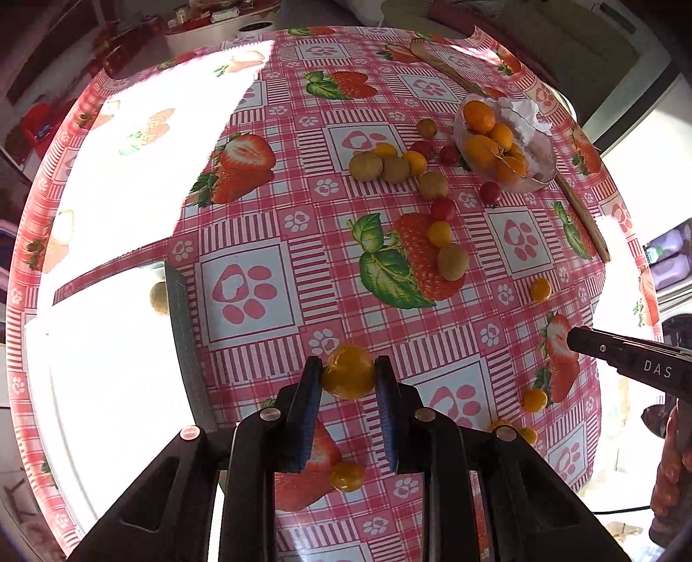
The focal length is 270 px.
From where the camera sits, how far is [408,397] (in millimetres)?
88

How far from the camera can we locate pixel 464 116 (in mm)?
211

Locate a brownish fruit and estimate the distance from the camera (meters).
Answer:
(158, 298), 0.153 meters

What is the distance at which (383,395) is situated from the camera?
93mm

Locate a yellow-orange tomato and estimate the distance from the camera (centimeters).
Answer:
[347, 371], 10.8 centimeters

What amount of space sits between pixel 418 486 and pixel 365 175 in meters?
0.246

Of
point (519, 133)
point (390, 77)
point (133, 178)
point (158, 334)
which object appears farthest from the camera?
point (390, 77)

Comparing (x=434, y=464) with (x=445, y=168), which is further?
(x=445, y=168)

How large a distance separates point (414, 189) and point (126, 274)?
0.800 ft

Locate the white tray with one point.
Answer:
[103,368]

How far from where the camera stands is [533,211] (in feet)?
0.770

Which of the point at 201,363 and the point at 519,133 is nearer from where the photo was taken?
the point at 201,363

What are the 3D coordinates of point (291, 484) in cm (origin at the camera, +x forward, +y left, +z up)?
(15.0, 4.0, -13.3)

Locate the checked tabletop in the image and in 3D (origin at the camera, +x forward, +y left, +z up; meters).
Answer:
(268, 207), at (0.201, 0.064, 0.070)

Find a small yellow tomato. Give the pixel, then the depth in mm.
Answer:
(346,475), 144 mm

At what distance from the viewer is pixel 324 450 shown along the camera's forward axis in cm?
15.9

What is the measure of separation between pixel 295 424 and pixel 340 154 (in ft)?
0.738

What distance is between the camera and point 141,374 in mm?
152

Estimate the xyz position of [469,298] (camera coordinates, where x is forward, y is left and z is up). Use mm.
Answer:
(199, -97, -3)

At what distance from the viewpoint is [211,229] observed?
0.190 meters

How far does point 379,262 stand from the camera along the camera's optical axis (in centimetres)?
19.7

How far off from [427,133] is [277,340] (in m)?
0.245
